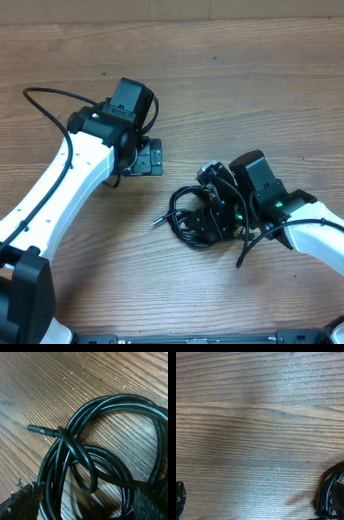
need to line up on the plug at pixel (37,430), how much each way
0.064 metres left, 0.001 metres up
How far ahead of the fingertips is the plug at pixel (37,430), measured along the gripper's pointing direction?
0.096 metres
